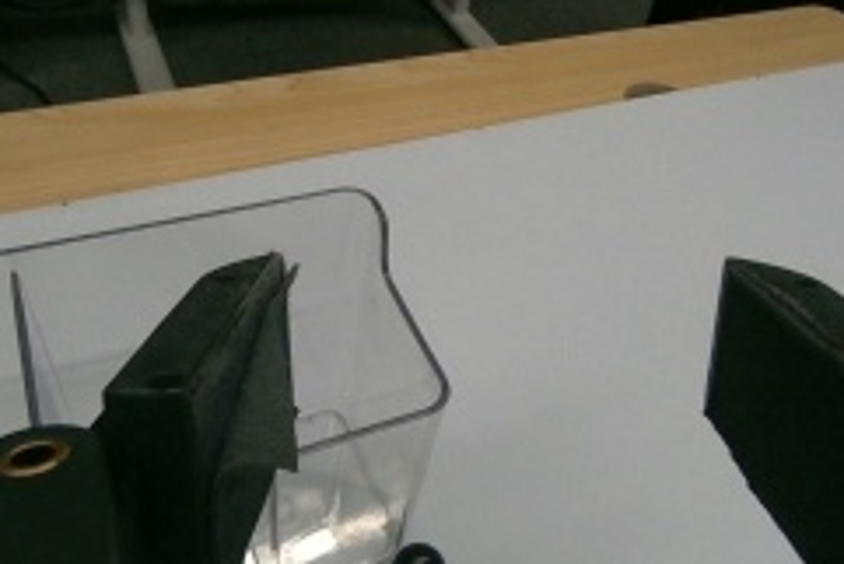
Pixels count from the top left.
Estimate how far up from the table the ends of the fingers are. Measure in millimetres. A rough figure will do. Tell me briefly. To bring its tips level with the table, the hand must descend 143 mm.
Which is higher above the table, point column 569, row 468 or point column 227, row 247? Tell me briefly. Of point column 569, row 468 and point column 227, row 247, point column 227, row 247 is higher.
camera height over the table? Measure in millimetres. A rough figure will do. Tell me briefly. The lens's height over the table is 228 mm.
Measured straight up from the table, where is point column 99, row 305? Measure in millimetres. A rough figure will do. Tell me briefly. Point column 99, row 305 is 80 mm above the table.
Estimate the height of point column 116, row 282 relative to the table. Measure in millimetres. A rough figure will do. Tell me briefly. Point column 116, row 282 is 86 mm above the table.
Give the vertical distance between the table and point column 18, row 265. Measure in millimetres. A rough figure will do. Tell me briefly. Point column 18, row 265 is 97 mm above the table.
